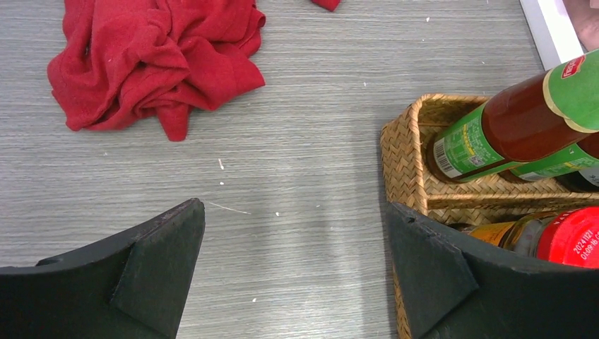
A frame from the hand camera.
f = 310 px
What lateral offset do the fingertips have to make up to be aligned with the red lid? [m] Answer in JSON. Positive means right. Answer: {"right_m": 0.128}
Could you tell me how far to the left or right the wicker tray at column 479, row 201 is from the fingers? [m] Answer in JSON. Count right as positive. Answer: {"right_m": 0.146}
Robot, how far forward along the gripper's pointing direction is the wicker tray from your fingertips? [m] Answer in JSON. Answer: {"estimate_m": 0.055}
